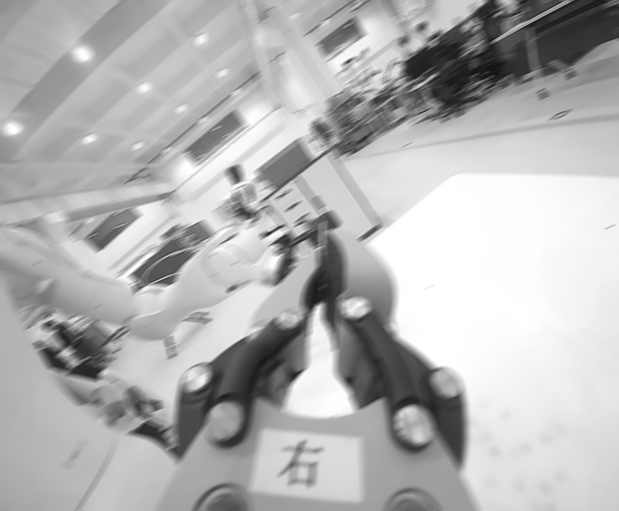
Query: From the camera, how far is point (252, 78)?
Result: 5.96 m
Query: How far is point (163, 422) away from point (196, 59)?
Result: 5.52 m
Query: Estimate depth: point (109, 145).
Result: 4.74 m
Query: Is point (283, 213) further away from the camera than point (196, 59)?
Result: no
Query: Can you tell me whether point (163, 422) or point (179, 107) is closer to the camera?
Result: point (163, 422)
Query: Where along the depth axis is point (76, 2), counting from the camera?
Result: 2.21 m
